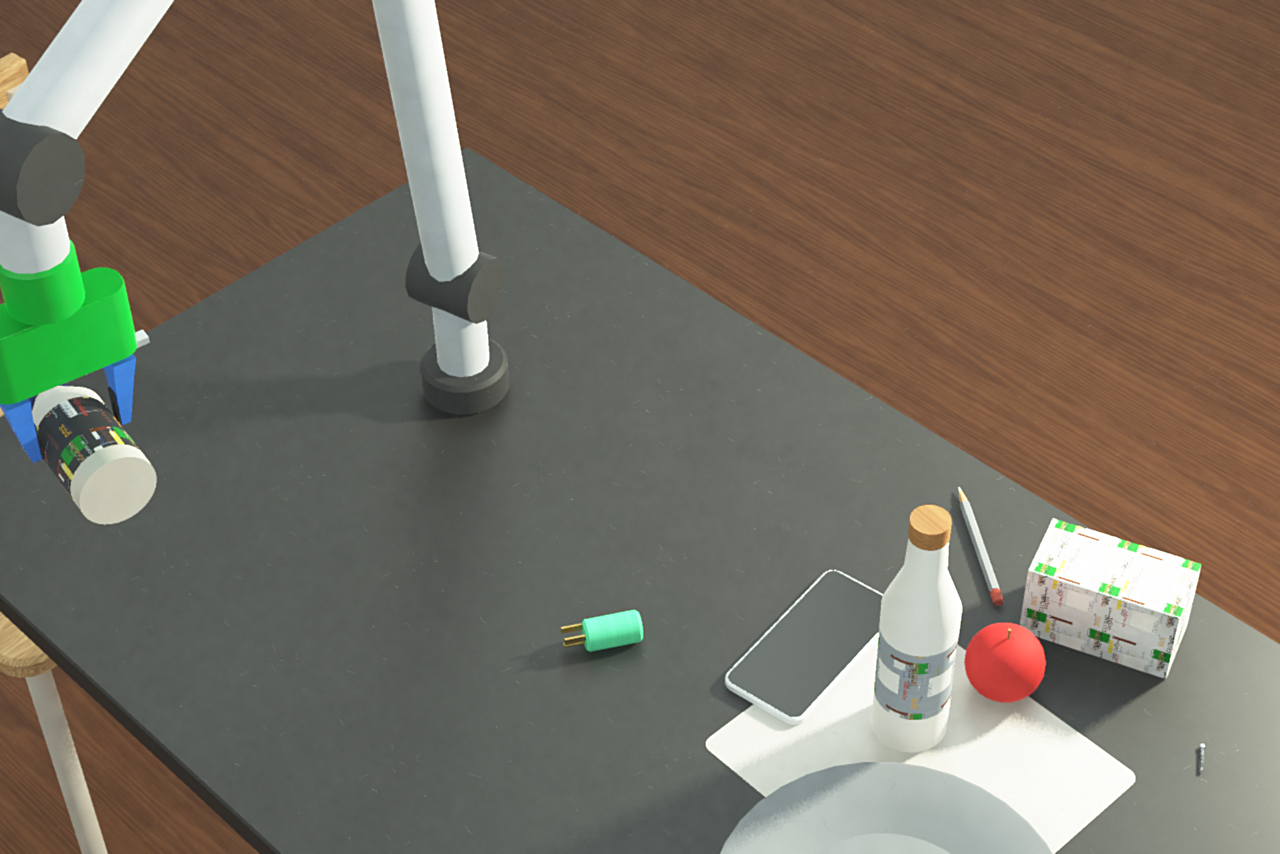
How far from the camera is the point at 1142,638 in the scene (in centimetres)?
174.7

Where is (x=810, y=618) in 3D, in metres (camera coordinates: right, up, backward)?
(0.141, -0.158, -1.808)

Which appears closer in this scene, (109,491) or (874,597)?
(109,491)

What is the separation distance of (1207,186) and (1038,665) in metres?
2.128

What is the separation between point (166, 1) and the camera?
142.7 cm

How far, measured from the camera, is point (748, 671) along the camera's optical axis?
5.799ft

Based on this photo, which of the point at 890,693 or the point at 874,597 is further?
the point at 874,597

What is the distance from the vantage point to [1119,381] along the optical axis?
331.4 centimetres

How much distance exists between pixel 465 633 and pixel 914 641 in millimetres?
396

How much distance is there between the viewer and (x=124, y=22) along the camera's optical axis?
4.605 ft

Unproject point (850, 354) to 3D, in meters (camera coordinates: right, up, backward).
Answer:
(0.325, 0.112, -3.368)

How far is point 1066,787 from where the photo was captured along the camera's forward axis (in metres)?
1.688

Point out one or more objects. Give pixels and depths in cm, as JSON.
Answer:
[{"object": "box", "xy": [1109, 597], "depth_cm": 173.4}, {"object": "bottle", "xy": [92, 454], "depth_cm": 149.7}]

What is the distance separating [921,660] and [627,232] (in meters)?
2.033

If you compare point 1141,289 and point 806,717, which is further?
point 1141,289

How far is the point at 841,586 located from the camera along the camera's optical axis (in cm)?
183.3

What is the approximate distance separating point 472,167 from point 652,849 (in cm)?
88.4

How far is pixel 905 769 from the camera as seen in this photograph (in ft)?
5.510
